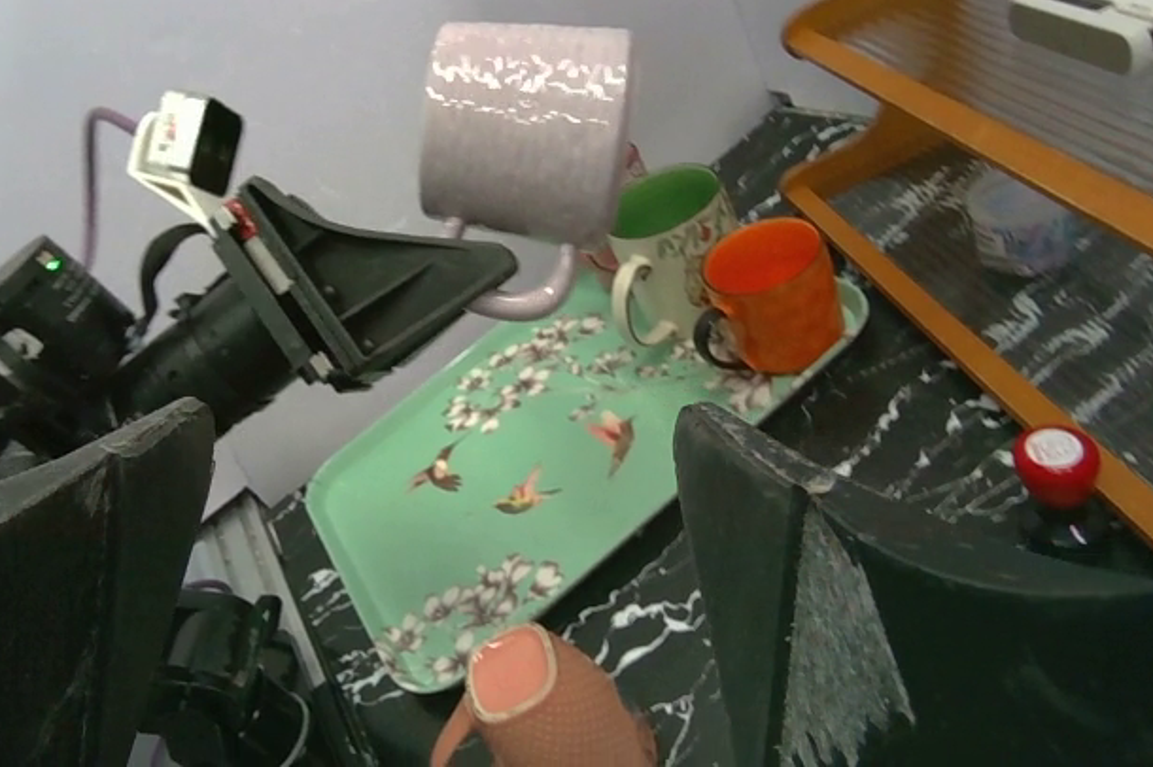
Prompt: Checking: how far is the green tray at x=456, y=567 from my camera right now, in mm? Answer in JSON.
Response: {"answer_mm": 622}

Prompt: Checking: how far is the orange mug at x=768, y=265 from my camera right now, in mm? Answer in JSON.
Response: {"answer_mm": 597}

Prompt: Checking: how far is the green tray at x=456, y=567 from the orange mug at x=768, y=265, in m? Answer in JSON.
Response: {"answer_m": 0.323}

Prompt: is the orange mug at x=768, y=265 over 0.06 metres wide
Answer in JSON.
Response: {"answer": true}

